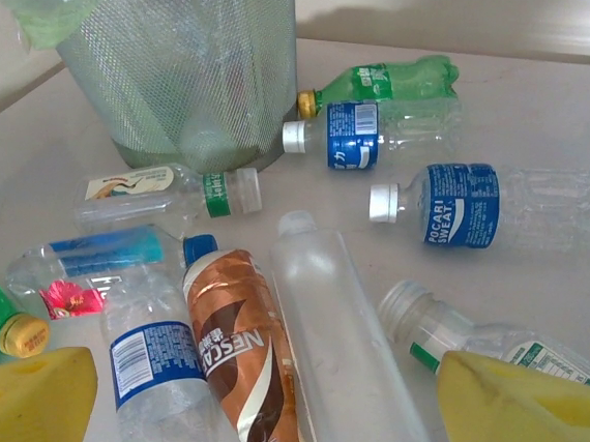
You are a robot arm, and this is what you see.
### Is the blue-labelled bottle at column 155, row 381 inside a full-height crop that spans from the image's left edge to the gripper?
yes

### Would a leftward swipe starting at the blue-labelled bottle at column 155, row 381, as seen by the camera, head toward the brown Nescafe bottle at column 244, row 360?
no

